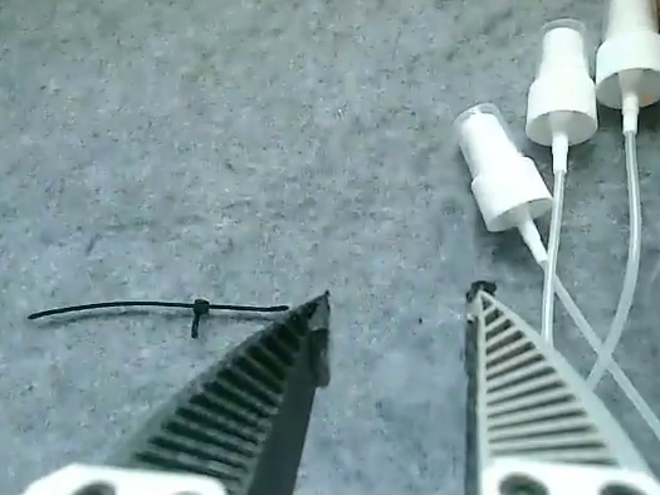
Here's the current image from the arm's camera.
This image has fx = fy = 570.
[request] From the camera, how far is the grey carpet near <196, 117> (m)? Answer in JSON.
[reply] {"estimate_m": 0.247}
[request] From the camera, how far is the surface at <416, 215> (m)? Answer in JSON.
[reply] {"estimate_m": 0.206}
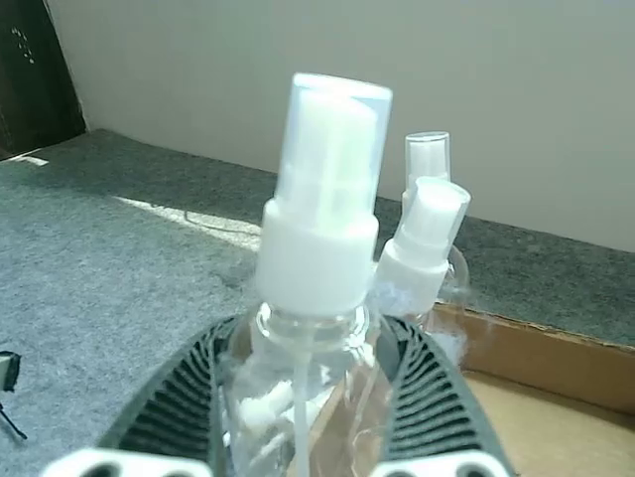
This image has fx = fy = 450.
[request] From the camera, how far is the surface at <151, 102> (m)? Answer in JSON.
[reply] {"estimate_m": 0.563}
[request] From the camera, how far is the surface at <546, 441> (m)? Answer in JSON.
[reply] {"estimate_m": 0.222}
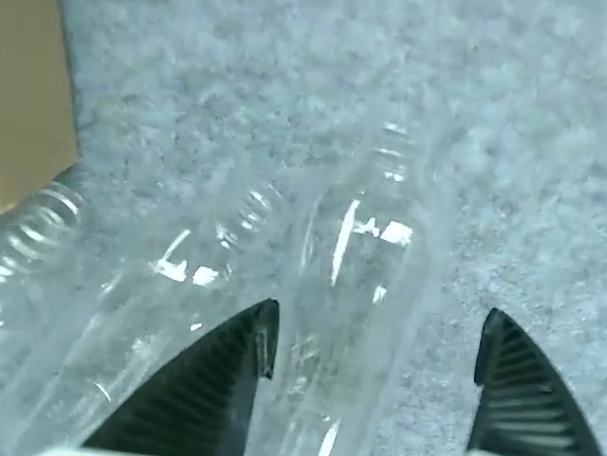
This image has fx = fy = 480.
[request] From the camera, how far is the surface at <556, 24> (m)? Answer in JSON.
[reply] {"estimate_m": 0.123}
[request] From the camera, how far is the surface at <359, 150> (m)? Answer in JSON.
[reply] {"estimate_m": 0.139}
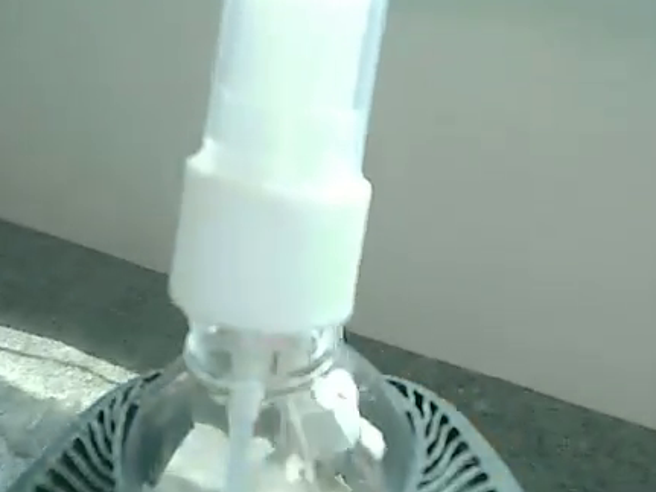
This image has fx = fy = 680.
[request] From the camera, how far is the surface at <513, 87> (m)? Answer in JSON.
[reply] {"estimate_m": 0.349}
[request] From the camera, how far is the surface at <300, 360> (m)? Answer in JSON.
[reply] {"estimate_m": 0.096}
